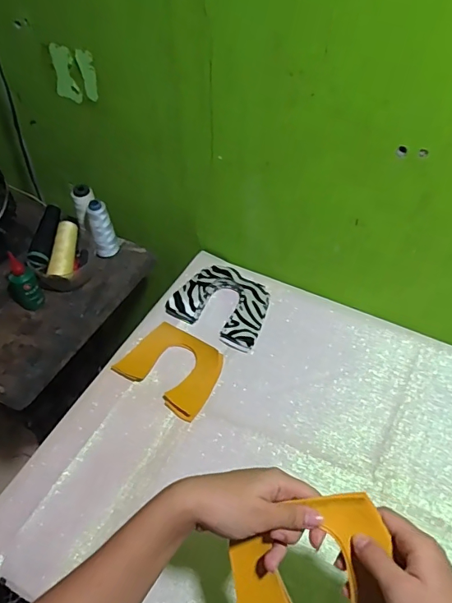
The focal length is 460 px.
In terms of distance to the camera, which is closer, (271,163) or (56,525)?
(56,525)

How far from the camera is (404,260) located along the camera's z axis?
0.686m

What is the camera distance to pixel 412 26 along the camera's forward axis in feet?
1.682

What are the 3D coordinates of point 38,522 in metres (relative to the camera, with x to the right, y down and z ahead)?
(-0.247, 0.289, 0.573)

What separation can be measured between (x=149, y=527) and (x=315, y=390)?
1.374 feet

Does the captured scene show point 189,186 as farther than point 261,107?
Yes

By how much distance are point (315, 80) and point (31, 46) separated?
0.493m

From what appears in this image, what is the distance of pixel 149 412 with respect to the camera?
66.9 centimetres

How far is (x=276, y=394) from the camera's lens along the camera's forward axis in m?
0.701

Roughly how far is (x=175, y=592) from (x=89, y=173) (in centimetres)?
71.4

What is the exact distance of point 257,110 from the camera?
25.30 inches

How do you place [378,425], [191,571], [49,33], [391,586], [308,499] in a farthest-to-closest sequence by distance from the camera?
[49,33]
[378,425]
[191,571]
[308,499]
[391,586]

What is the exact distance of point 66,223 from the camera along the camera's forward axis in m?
0.844

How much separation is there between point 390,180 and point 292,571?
1.625 ft

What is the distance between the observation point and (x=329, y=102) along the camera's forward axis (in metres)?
0.590

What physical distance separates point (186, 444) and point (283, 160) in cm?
42.8

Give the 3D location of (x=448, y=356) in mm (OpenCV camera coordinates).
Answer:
(344, 87, 730)

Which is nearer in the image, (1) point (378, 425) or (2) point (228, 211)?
(1) point (378, 425)

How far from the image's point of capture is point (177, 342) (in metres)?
0.745

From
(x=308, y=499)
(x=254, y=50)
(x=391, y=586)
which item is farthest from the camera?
(x=254, y=50)

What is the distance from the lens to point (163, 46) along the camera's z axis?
671 millimetres

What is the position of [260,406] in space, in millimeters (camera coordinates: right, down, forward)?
(51, 158, 687)

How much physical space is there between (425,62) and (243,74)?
0.716 feet
